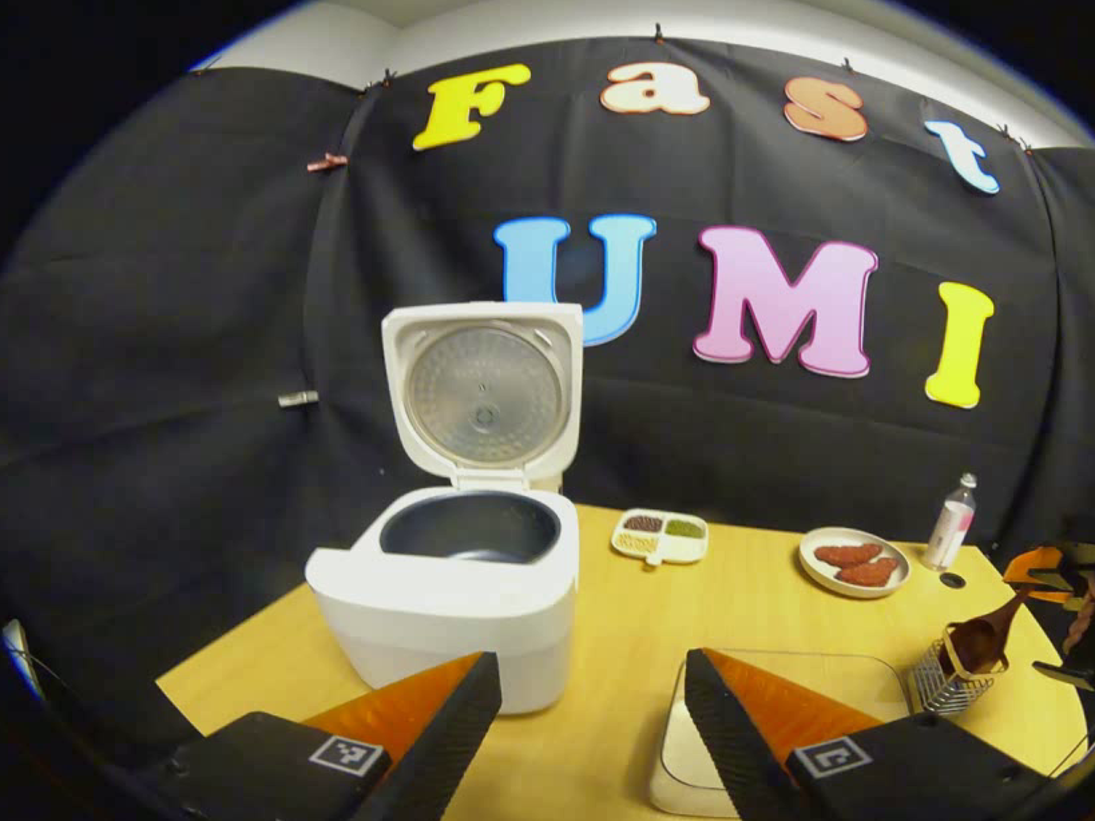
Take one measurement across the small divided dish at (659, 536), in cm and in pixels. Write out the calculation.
Real size ≈ 16.2 cm
Opposite edges: (614, 532), (707, 544)
Apparent size = √((707 − 614)² + (544 − 532)²) = 94 px
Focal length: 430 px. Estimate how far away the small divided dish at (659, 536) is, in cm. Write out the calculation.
Depth = focal length × real size / apparent size = 430 × 16.2 / 94 = 74.1 cm
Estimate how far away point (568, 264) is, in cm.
75.3
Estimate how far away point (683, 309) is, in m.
0.733
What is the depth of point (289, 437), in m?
0.842
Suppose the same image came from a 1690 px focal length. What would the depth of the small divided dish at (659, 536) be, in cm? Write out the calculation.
Depth = focal length × real size / apparent size = 1690 × 16.2 / 94 = 291.3 cm
